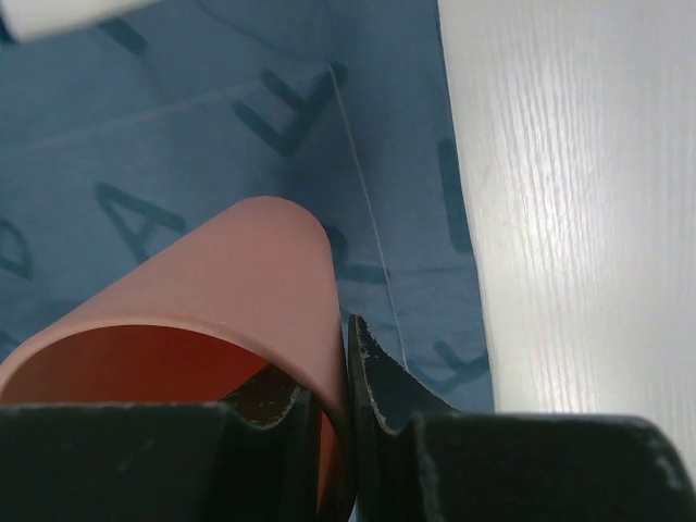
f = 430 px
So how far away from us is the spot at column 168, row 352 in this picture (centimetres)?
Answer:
15.5 cm
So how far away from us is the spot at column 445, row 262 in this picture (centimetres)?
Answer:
23.5 cm
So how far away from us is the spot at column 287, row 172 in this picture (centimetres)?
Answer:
23.0 cm
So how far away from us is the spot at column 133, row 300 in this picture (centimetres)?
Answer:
9.1 cm
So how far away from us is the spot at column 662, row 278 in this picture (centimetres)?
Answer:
21.9 cm
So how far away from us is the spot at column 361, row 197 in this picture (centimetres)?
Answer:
22.8 cm
